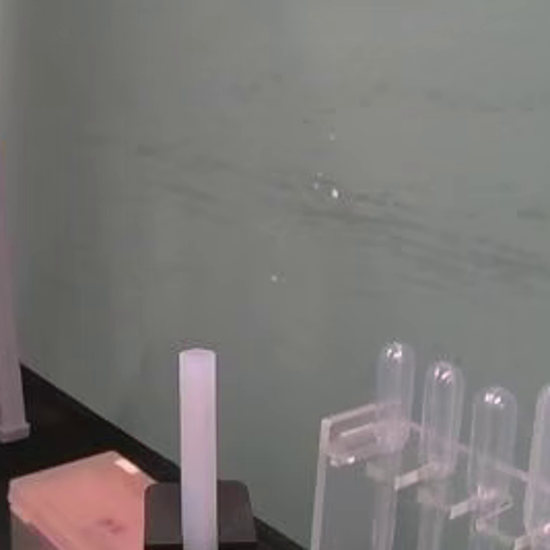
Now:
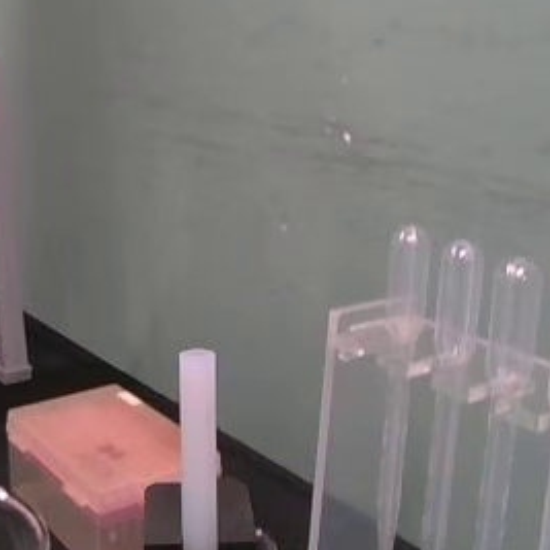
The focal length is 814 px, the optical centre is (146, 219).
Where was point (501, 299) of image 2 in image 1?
[481, 421]
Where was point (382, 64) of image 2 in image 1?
[368, 125]
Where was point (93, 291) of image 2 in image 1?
[86, 332]
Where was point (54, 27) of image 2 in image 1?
[47, 72]
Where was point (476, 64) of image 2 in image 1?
[459, 130]
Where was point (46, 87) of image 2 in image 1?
[39, 130]
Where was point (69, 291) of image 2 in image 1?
[61, 331]
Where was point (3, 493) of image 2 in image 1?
out of view
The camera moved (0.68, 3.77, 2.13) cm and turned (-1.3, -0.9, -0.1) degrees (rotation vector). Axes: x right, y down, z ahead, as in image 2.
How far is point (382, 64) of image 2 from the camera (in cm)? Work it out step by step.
In image 1: (368, 125)
Lens distortion: small
With the camera's turn undone = (368, 125) rotated by (1.3, 0.9, 0.1) degrees = (383, 106)
Shift in y = 106 - 64 = 42 px
Pixels from centre = 106 - 219 = -113 px
Depth = (focal length * move down - pixels from centre * move ahead) / shift = (814 * 3.77 - (-113) * 2.13) / 42 = (3068.78 - (-240.69)) / 42 = 3309.47 / 42 = 78.8 cm
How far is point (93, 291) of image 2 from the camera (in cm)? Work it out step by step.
In image 1: (86, 332)
Lens distortion: small
With the camera's turn undone = (86, 332) rotated by (1.3, 0.9, 0.1) degrees = (99, 313)
Shift in y = 313 - 291 = 22 px
Pixels from centre = 313 - 219 = 94 px
Depth = (focal length * move down - pixels from centre * move ahead) / shift = (814 * 3.77 - 94 * 2.13) / 22 = (3068.78 - 200.22) / 22 = 2868.56 / 22 = 130.4 cm
